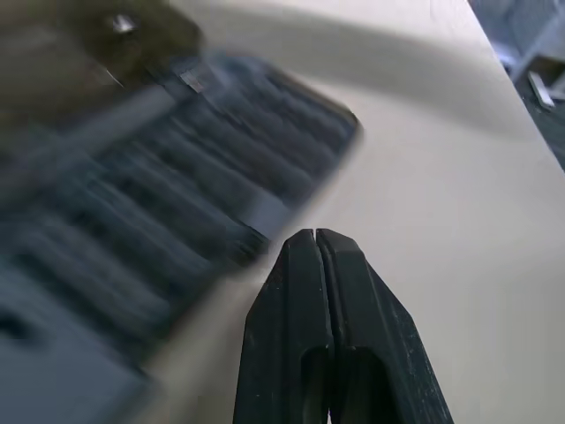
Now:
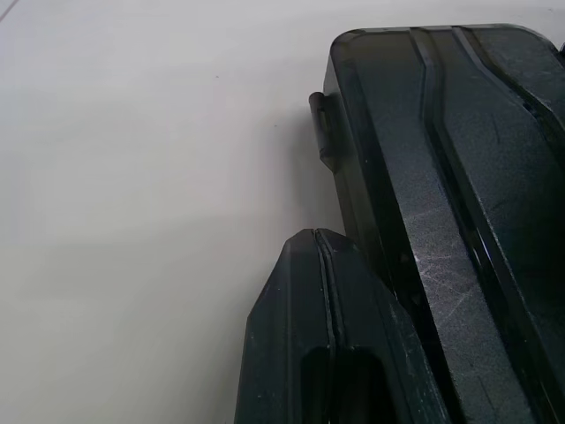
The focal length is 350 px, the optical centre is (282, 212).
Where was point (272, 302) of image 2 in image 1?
on the gripper
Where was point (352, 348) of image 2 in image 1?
on the gripper
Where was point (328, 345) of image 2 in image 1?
on the gripper
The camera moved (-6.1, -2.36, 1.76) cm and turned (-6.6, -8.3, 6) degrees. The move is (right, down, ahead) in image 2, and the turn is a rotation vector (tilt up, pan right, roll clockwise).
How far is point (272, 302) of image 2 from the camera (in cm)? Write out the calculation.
Same point in image 1: it moves with the camera, so can't triangulate
Depth ~ 6.5 cm
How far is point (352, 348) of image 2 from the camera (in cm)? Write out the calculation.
Same point in image 1: it moves with the camera, so can't triangulate
Depth ~ 5.7 cm
